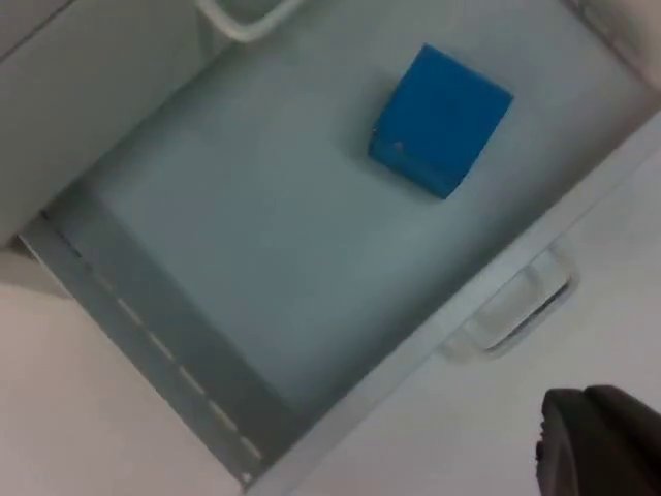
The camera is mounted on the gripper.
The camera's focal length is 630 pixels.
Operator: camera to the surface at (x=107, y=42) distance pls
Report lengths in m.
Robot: Somewhere near 0.227 metres.
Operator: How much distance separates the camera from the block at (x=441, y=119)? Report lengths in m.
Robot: Maybe 0.305 metres.
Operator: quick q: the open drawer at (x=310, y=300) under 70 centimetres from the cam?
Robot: Yes.
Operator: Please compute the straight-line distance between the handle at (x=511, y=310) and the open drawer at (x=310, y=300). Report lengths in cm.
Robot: Roughly 10.8 centimetres in a straight line.
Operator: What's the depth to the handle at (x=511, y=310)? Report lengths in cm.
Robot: I'd estimate 33.9 centimetres.
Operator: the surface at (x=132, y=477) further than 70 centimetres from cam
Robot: No.
